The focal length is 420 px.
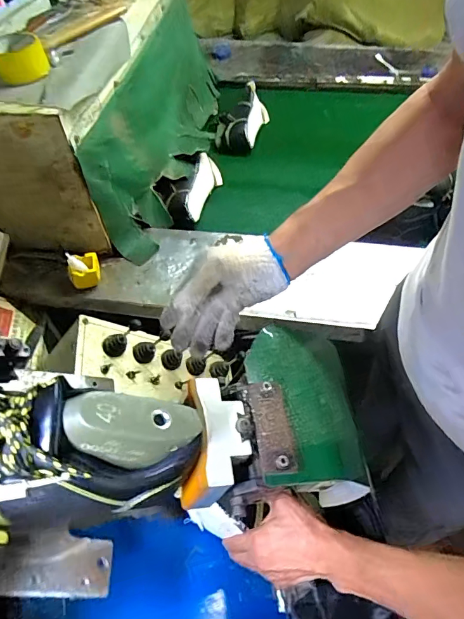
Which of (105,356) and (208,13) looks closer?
(105,356)

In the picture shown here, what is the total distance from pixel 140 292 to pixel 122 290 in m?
0.040

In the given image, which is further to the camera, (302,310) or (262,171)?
(262,171)

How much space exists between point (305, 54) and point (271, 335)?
4.445 ft

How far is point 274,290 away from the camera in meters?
0.486

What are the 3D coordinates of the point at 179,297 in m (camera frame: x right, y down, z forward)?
(-0.058, -0.013, 0.466)

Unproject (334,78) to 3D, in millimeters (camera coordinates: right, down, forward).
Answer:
(340, -766, 1391)

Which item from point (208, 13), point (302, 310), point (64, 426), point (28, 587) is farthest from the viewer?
point (208, 13)

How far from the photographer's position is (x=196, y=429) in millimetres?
343

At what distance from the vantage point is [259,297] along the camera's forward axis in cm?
49.2

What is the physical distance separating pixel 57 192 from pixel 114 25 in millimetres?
380

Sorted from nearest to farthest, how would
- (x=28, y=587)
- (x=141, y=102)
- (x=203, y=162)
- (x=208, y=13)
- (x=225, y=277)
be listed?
(x=28, y=587), (x=225, y=277), (x=141, y=102), (x=203, y=162), (x=208, y=13)

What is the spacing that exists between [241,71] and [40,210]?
946mm

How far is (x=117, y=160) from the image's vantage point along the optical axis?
88.4 centimetres

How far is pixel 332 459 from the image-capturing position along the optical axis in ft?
1.291

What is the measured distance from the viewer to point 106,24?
2.800ft

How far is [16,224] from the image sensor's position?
2.967ft

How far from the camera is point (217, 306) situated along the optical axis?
0.518 m

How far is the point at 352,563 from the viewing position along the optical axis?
1.499ft

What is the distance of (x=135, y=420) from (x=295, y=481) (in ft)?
0.500

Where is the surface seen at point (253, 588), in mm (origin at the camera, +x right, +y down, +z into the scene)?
(30, 393, 591)

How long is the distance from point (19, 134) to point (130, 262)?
0.339 metres
